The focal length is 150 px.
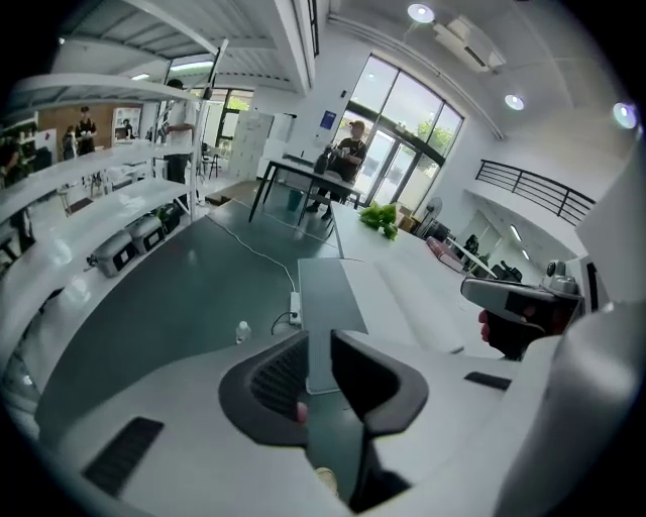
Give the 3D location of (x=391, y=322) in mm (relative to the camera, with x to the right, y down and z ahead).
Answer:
(102, 102, 200)

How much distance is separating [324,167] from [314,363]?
6.133 feet

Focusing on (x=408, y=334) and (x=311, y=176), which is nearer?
(x=408, y=334)

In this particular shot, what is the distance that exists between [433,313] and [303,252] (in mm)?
1405

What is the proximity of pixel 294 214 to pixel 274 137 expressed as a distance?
8.265 ft

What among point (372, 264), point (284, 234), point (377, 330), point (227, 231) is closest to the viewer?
point (377, 330)

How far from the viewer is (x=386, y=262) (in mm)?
371

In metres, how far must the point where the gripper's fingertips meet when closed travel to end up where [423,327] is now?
0.206

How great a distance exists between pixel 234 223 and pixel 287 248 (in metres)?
0.690

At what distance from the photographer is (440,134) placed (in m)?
3.384

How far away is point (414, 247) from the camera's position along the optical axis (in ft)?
1.973

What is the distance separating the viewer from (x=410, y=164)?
4038 millimetres

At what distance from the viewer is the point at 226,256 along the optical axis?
3.788ft

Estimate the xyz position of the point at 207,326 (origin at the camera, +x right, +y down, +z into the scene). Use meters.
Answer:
(-0.641, 0.416, 0.696)

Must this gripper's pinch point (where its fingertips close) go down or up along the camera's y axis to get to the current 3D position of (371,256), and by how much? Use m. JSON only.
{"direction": "up", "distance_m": 0.044}

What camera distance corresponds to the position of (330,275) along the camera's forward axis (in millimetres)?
260

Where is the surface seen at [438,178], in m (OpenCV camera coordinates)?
(3.820, -2.444, 3.971)

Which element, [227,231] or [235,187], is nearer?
[227,231]

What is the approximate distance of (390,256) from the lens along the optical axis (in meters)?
0.410

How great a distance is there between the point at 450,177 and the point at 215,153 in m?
7.136

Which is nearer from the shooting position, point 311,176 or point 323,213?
point 311,176

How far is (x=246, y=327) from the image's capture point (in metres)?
0.620

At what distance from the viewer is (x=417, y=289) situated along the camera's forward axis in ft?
1.035

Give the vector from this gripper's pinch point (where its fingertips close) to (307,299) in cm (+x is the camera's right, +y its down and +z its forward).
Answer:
(-2.8, 1.2, 10.0)

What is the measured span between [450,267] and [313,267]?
73.0cm

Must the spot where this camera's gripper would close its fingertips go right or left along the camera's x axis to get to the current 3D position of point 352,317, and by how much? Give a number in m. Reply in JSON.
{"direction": "right", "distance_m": 0.033}

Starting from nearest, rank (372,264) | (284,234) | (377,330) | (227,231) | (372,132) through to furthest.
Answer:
(377,330), (372,264), (227,231), (284,234), (372,132)
